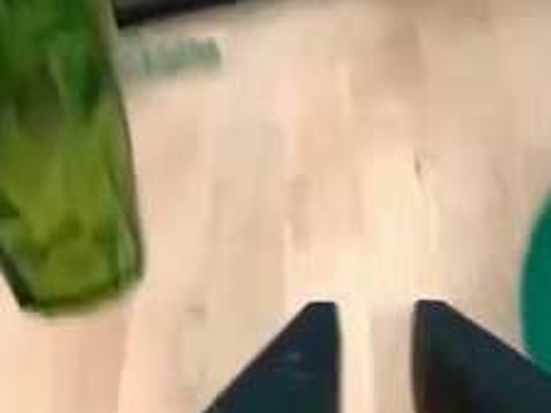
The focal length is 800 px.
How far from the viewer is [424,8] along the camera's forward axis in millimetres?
551

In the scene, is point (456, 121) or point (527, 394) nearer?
point (527, 394)

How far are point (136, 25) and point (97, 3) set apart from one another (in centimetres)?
34.6

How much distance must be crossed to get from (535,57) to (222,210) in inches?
8.56

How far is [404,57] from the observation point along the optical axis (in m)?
0.53

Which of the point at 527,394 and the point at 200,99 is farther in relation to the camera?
the point at 200,99

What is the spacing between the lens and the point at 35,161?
0.31m

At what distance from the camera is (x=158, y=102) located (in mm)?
572

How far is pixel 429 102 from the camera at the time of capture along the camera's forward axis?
1.638 feet

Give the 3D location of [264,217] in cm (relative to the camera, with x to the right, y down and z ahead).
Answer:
(-0.6, 0.7, 48.2)

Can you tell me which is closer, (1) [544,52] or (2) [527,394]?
(2) [527,394]

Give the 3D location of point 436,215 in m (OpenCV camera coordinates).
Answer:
(0.091, 0.005, 0.447)

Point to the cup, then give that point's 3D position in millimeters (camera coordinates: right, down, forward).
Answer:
(3, 109), at (-99, -35, 293)

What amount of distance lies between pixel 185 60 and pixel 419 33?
0.17 metres

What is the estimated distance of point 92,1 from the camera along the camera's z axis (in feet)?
0.95

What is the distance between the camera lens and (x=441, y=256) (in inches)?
16.98

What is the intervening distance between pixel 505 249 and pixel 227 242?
0.532 feet

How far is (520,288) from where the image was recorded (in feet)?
1.20
